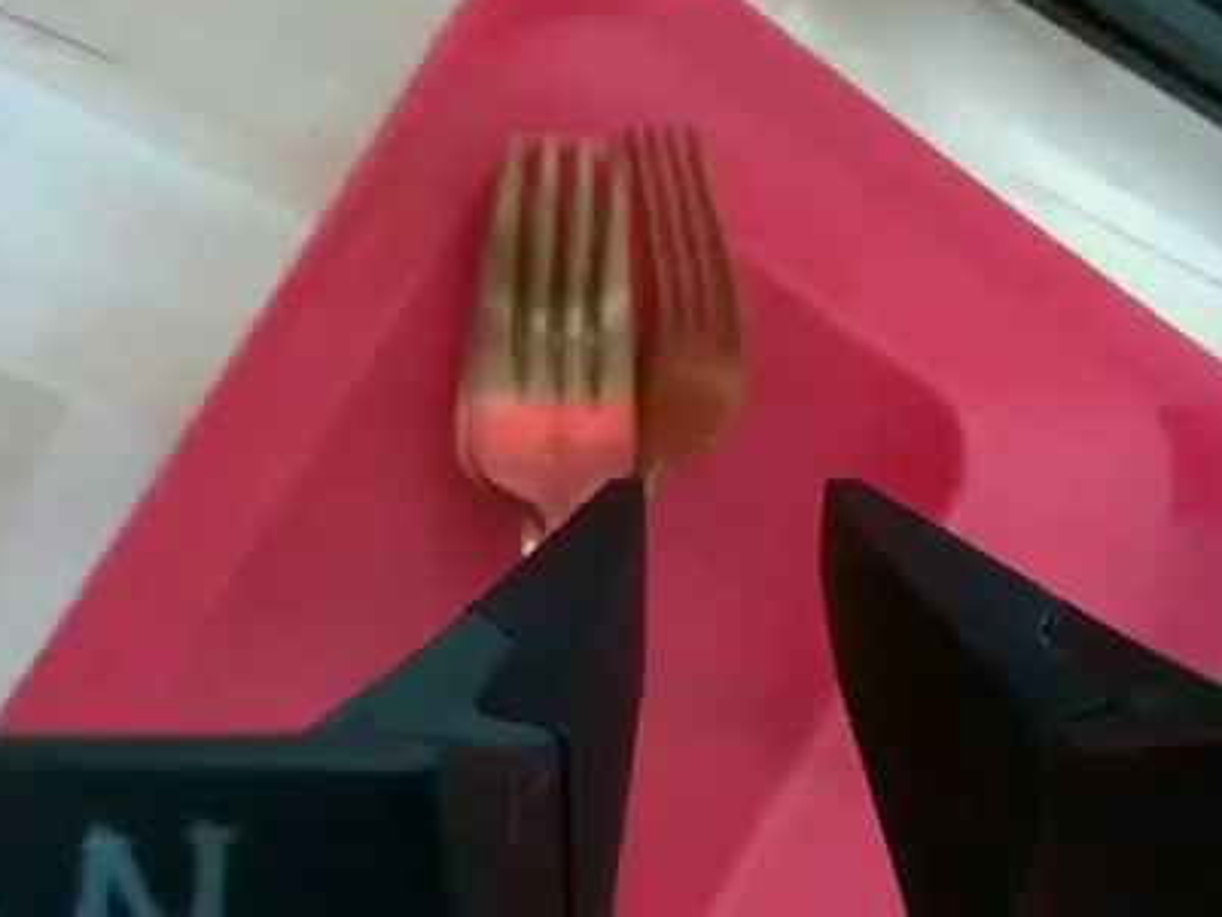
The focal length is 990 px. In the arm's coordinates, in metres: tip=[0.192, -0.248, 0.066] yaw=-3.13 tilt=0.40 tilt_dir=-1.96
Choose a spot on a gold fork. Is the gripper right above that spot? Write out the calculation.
Gold fork: pixel (550, 418)
Where the gripper would land: (654, 468)
Error right in the image ≈ -0.020 m
Error up in the image ≈ 0.010 m
Image right, in the arm's axes = (cos(yaw), sin(yaw)) = (cos(-3.13), sin(-3.13)) = (-1.000, -0.012)
Image up, in the arm's axes = (-sin(yaw), cos(yaw)) = (0.012, -1.000)
Move = error right × image right + error up × image up = -0.020 × (-1.000, -0.012) + 0.010 × (0.012, -1.000) = (0.020, -0.010) m
Goal = tip + move = (0.192, -0.248) + (0.020, -0.010) = (0.212, -0.258) m
Length of the move = √(0.020² + (-0.010)²) = 0.022 m
Lined up (within 0.02 m)? 0.022 ≥ 0.02, so no
